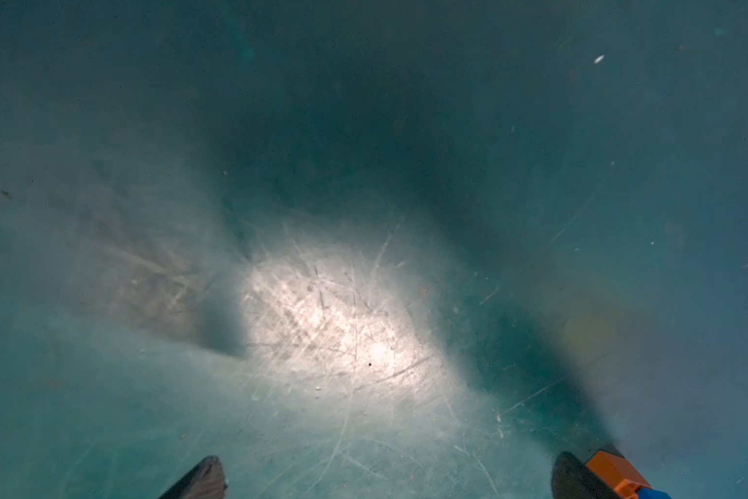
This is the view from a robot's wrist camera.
Input: How much should the hand move in the plane normal to the approach direction to point right at the orange brick?
Output: 13.1 centimeters right, 9.7 centimeters down
Input: Along the gripper's pointing direction, how far is the fingertip plane from the orange brick?
Output: approximately 5.4 centimeters
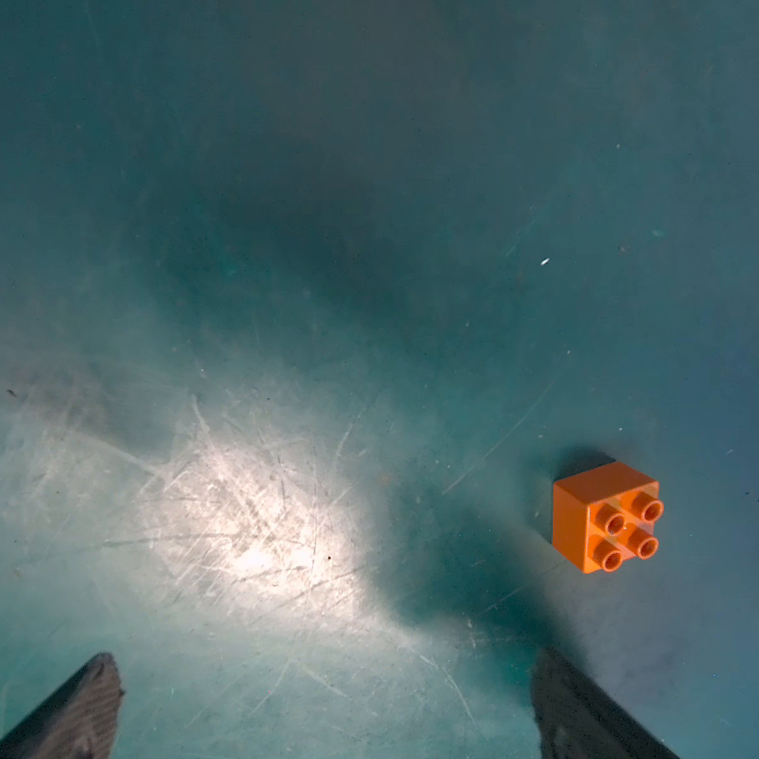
Input: Along the gripper's pointing direction, how far is the fingertip plane from the orange brick at (x=604, y=518)?
Output: approximately 6.2 centimeters
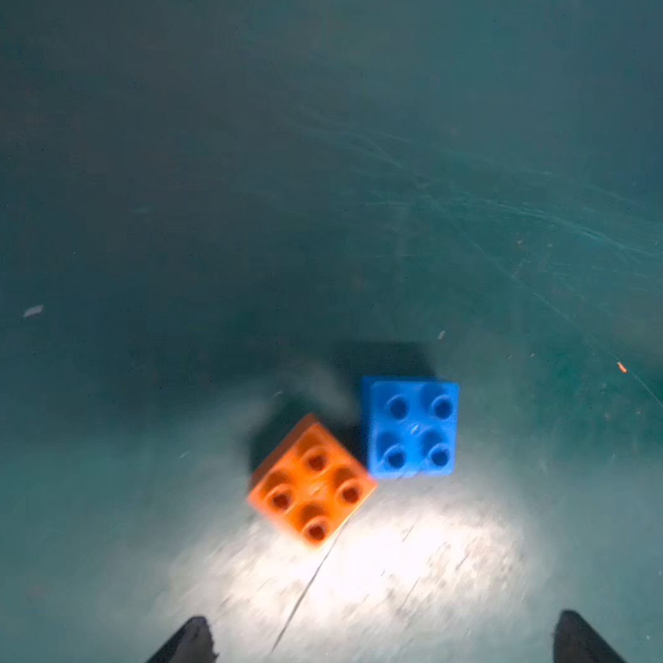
Input: Along the gripper's pointing direction, how far is the fingertip plane from the dark blue brick at (x=411, y=426)?
Output: approximately 5.8 centimeters
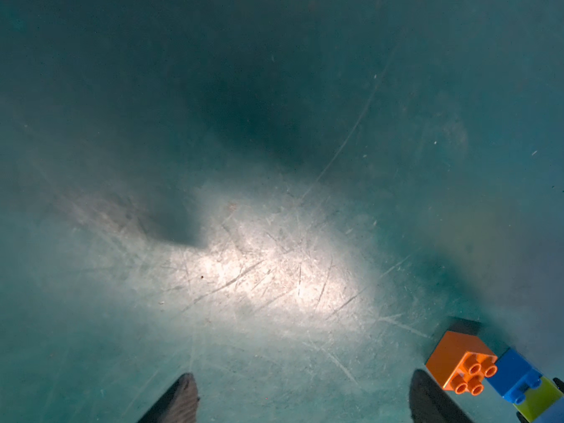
Input: Along the gripper's pointing direction, how far is the fingertip plane from the orange brick at (x=459, y=364)?
Output: approximately 5.8 centimeters
